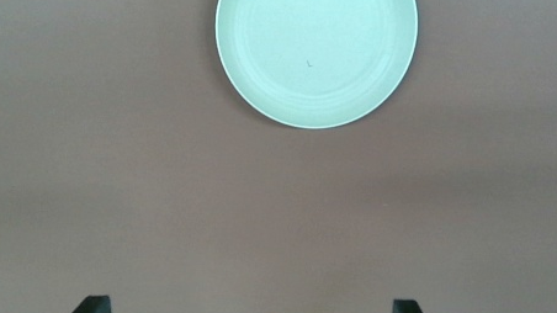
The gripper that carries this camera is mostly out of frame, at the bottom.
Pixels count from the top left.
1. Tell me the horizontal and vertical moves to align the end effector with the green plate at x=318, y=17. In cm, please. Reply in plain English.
That's 4.9 cm right and 14.9 cm up.
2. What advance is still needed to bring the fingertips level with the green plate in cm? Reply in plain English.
Around 39.8 cm forward.
